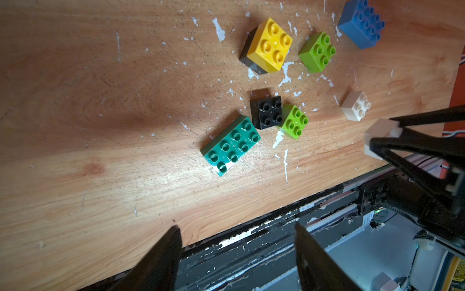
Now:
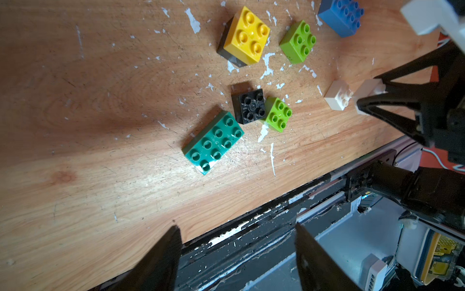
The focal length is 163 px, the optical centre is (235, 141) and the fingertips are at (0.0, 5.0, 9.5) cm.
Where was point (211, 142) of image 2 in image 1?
[229, 145]
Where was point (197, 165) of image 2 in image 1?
[215, 166]
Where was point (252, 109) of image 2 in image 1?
[270, 115]
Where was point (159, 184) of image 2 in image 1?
[177, 182]
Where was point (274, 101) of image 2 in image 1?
[291, 108]
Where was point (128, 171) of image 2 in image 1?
[150, 167]
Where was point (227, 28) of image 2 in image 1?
[251, 37]
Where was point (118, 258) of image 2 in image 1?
[134, 250]
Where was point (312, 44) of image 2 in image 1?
[331, 55]
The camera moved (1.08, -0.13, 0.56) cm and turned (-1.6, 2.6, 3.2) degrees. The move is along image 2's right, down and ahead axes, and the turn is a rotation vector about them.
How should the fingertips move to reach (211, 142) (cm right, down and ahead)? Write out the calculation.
Same point in image 1: (229, 145)
Lens distortion: small
With the camera's turn undone = (229, 145) rotated by (1.6, -2.6, -3.2) degrees = (222, 141)
Shift in x = 222 − 211 = 11 px
Pixels from centre = 222 − 235 = -13 px
Depth = (focal length × move right − pixels from centre × move ahead) ÷ shift = (163 × 1.08 − (-13) × 0.56) ÷ 11 = (176.04 − (-7.28)) ÷ 11 = 183.32 ÷ 11 = 16.7 cm
Right of the camera = (x − centre x) × depth ÷ focal length = (211 − 235) × 16.7 ÷ 163 = -2.5 cm
Down from the camera = (y − centre y) × depth ÷ focal length = (142 − 141) × 16.7 ÷ 163 = 0.1 cm
From the fingertips = (right, down, depth) − fingertips = (-2.5, 0.1, 16.7) − (0.0, 5.0, 9.5) = (-2.5, -4.9, 7.2) cm
Would closing now pinch that exact spot? no
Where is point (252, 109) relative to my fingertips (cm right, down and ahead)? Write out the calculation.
Same point in image 1: (270, 115)
Lens distortion: small
With the camera's turn undone = (270, 115) rotated by (1.6, -2.6, -3.2) degrees = (261, 109)
Shift in x = 261 − 252 = 9 px, too small to triangulate
Estimated depth ≈ 18.8 cm
Right of the camera ≈ 2.0 cm
Down from the camera ≈ -3.4 cm
From the fingertips = (right, down, depth) − fingertips = (2.0, -3.4, 18.8) − (0.0, 5.0, 9.5) = (2.0, -8.4, 9.3) cm
Would closing now pinch that exact spot? no
